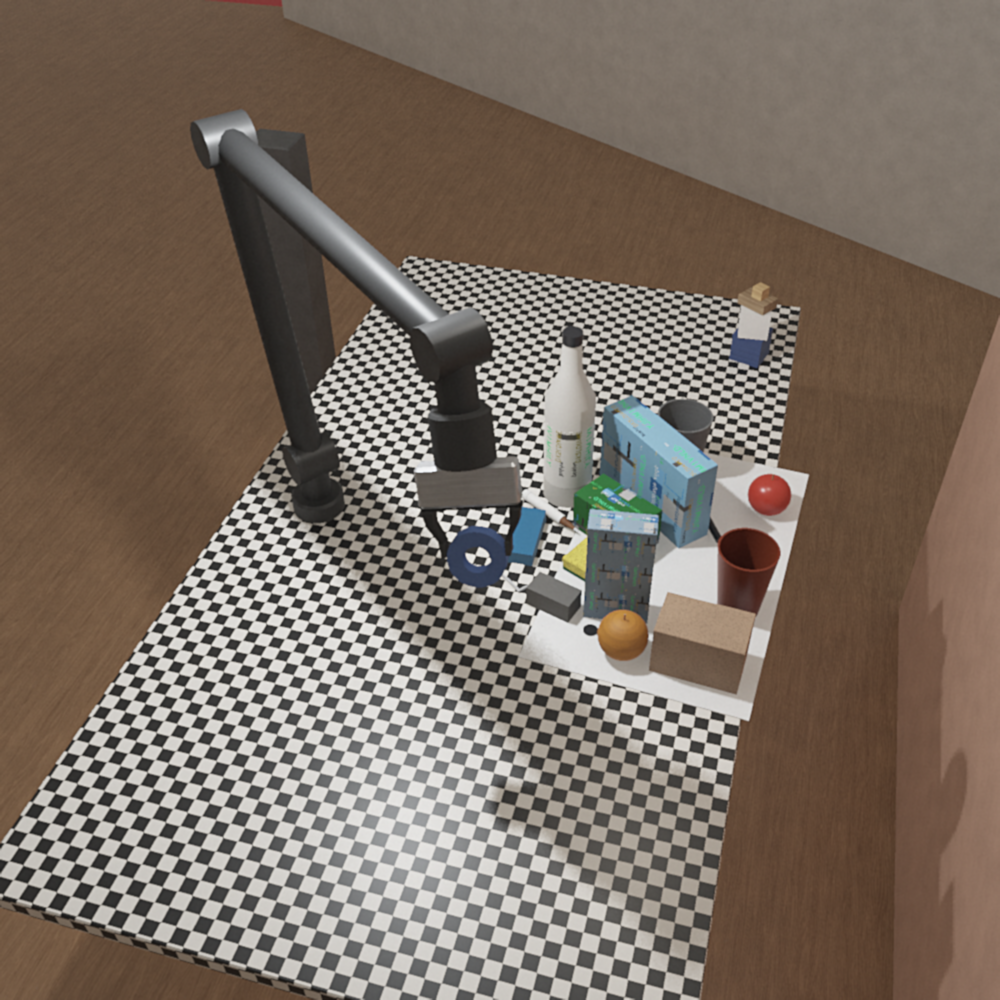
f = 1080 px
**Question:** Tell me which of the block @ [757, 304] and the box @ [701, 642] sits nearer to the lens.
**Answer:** The box is in front.

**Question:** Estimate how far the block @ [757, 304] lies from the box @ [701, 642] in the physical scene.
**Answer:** That's roughly 2.5 ft.

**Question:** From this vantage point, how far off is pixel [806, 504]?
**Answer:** Its depth is about 9.4 ft.

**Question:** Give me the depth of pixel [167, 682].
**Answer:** Somewhere near 4.8 ft.

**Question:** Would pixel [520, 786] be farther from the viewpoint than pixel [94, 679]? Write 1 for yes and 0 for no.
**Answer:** 0

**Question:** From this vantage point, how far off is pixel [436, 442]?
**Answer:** Roughly 3.8 ft from the viewpoint.

